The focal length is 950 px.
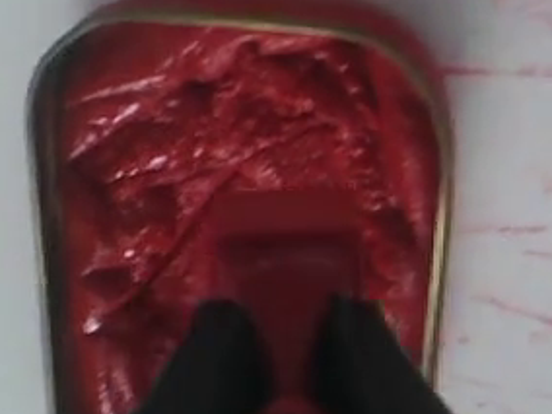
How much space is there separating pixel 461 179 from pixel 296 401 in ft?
0.33

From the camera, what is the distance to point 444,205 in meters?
0.19

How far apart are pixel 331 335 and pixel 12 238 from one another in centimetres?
14.1

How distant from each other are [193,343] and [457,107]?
0.341 ft

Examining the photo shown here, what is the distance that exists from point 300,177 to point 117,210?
0.131ft

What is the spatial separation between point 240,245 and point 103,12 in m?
0.08

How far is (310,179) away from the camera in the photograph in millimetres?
199

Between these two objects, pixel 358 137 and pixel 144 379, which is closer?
pixel 358 137

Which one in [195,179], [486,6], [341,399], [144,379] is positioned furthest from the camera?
[144,379]

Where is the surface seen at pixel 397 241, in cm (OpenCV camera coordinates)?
(2.5, 0.7, 20.0)

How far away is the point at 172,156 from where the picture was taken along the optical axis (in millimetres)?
198

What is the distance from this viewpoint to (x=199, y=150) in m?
0.20

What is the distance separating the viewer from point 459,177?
0.653 ft

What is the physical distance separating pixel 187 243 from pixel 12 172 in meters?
0.05

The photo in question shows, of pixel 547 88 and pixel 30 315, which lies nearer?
pixel 547 88

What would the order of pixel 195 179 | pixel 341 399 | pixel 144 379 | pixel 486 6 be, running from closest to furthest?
pixel 341 399 < pixel 486 6 < pixel 195 179 < pixel 144 379

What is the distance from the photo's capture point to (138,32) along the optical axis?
0.18m

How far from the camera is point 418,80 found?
182 millimetres

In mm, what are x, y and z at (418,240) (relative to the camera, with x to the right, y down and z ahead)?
(29, 7, 198)

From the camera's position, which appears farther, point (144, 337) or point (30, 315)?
point (30, 315)

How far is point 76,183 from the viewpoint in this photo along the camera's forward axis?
7.95 inches

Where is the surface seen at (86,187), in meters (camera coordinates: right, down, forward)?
(-0.040, -0.004, 0.202)

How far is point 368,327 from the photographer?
10.8 cm
